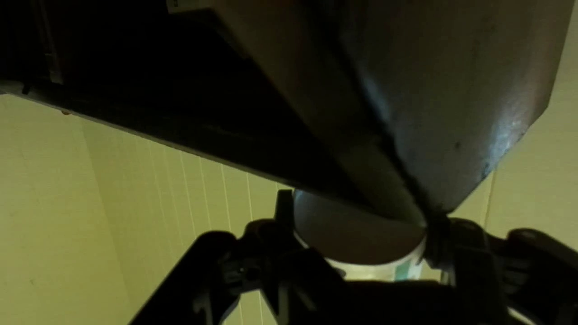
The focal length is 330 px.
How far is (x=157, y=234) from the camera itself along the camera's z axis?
1.060 m

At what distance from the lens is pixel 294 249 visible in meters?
0.106

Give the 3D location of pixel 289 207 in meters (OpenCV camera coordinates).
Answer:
(-0.001, 0.018, 0.142)

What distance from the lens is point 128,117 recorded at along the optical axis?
0.225 meters

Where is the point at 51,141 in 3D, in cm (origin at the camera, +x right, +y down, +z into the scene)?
(-84.3, -7.9, 116.5)

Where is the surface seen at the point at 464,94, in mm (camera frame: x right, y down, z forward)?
(47, -19, 90)

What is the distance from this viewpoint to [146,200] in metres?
1.029

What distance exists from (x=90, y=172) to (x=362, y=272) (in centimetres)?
140.1

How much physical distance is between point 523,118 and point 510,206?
0.211m

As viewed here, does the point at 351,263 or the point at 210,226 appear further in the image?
the point at 210,226

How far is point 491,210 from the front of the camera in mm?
363

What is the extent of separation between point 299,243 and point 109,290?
1.617 m

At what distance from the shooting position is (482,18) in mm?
86

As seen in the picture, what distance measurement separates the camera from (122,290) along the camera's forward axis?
1.470 meters

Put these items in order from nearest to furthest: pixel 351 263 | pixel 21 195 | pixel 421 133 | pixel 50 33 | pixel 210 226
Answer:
pixel 421 133 → pixel 351 263 → pixel 50 33 → pixel 210 226 → pixel 21 195

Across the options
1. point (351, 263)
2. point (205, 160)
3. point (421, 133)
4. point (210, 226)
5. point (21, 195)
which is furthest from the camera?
point (21, 195)

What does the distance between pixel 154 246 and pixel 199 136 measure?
105.5 centimetres

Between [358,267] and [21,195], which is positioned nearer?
[358,267]

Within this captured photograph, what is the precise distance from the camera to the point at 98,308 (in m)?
1.413

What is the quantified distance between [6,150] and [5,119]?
10.1 centimetres

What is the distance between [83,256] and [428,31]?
61.93 inches

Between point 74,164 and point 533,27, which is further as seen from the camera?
point 74,164

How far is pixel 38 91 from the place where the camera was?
0.391 metres
